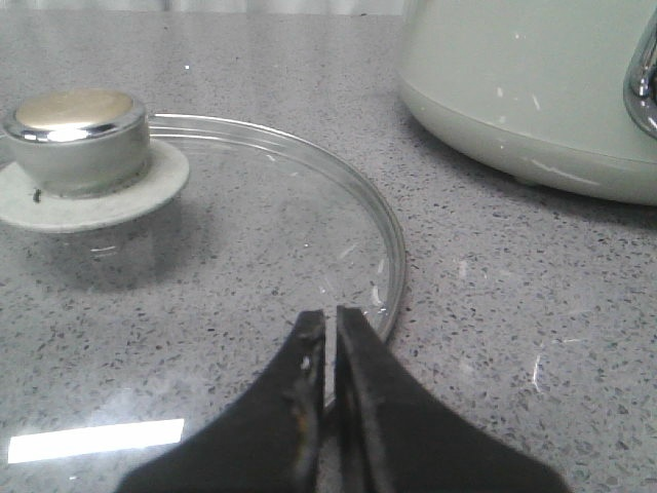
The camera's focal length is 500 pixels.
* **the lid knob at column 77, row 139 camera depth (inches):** 6.8
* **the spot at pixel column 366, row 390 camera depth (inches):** 3.0
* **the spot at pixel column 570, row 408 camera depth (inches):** 6.4
